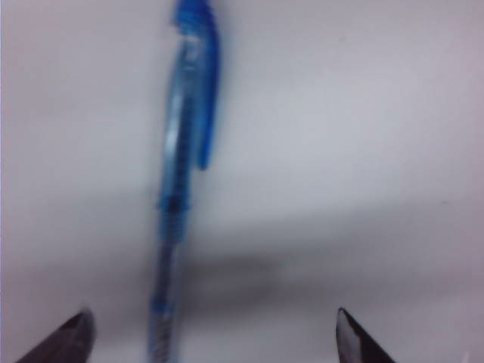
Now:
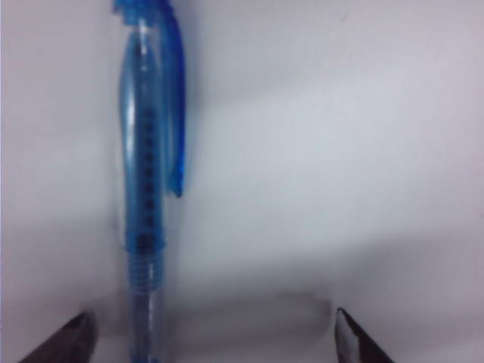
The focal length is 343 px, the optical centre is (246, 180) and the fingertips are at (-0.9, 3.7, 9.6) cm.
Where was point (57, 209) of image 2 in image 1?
[101, 180]
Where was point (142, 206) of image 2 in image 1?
[175, 174]
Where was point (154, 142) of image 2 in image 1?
[189, 123]
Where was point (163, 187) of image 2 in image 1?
[193, 160]
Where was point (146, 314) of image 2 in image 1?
[168, 263]
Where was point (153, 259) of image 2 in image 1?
[179, 217]
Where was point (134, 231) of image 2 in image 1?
[167, 193]
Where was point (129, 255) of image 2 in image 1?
[160, 213]
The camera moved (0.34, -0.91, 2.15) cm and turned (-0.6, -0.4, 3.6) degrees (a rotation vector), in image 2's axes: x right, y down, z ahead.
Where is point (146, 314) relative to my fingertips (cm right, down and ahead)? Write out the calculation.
Match in image 1: (168, 263)
Lens distortion: small
Corrected for the turn = (168, 263) rotated by (0.6, 0.4, -3.6) degrees = (176, 264)
Parallax in y = 264 - 314 = -50 px
Pixels from centre = 264 - 180 = 84 px
Depth = (focal length * move down - pixels from centre * move ahead) / parallax = (343 * (-0.91) - 84 * 2.15) / (-50) = (-312.13 - 180.6) / (-50) = -492.73 / (-50) = 9.9 cm
Right of the camera = (x - centre x) * depth / focal length = (146 - 246) * 9.9 / 343 = -2.9 cm
Down from the camera = (y - centre y) * depth / focal length = (314 - 180) * 9.9 / 343 = 3.9 cm
From the fingertips = (right, down, depth) - fingertips = (-2.9, 3.9, 9.9) - (-0.9, 3.7, 9.6) = (-2.0, 0.2, 0.3) cm
Would closing now pinch that exact spot? yes
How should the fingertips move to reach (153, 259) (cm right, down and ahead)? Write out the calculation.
Match in image 1: (179, 217)
Lens distortion: small
Corrected for the turn = (179, 217) rotated by (0.6, 0.4, -3.6) degrees = (184, 217)
Parallax in y = 217 - 259 = -42 px
Pixels from centre = 217 - 180 = 37 px
Depth = (focal length * move down - pixels from centre * move ahead) / parallax = (343 * (-0.91) - 37 * 2.15) / (-42) = (-312.13 - 79.55) / (-42) = -391.68 / (-42) = 9.3 cm
Right of the camera = (x - centre x) * depth / focal length = (153 - 246) * 9.3 / 343 = -2.5 cm
Down from the camera = (y - centre y) * depth / focal length = (259 - 180) * 9.3 / 343 = 2.1 cm
From the fingertips = (right, down, depth) - fingertips = (-2.5, 2.1, 9.3) - (-0.9, 3.7, 9.6) = (-1.6, -1.6, -0.3) cm
Would closing now pinch that exact spot? maybe
